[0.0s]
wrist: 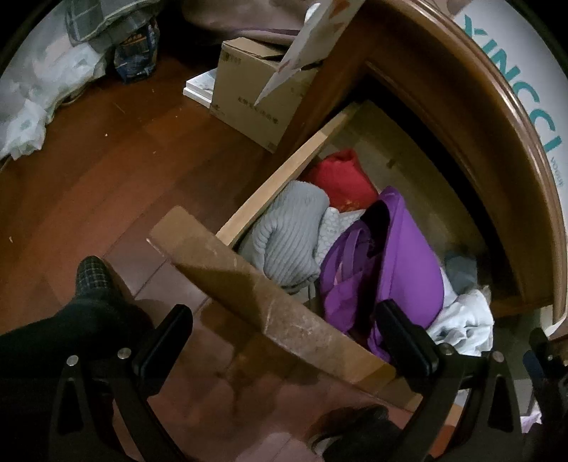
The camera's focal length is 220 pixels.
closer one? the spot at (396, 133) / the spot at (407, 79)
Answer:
spot at (407, 79)
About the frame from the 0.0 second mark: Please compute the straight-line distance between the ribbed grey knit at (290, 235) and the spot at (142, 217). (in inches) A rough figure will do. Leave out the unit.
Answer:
16
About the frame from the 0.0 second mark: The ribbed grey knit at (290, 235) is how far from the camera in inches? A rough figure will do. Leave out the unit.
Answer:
5
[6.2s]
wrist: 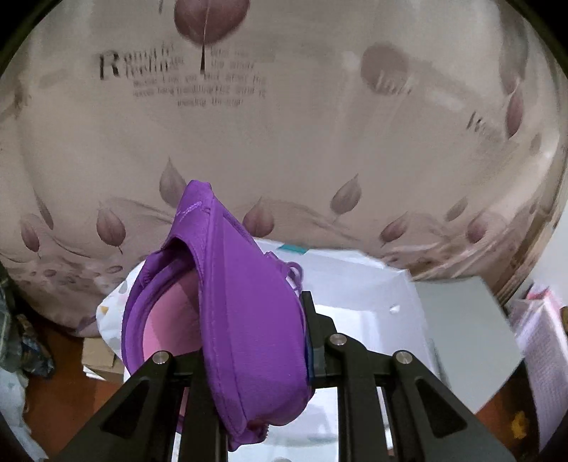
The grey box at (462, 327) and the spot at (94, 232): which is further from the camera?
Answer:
grey box at (462, 327)
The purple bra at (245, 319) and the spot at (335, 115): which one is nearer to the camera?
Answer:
purple bra at (245, 319)
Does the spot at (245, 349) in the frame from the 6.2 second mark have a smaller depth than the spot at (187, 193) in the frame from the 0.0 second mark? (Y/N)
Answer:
Y.
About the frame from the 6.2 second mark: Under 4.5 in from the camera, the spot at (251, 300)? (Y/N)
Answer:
Y.
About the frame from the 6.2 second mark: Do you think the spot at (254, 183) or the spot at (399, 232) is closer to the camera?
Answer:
spot at (254, 183)
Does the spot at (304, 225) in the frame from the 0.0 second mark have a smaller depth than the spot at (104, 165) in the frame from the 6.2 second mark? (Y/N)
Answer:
Y.
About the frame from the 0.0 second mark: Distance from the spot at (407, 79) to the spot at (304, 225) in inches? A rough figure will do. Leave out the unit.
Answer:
6
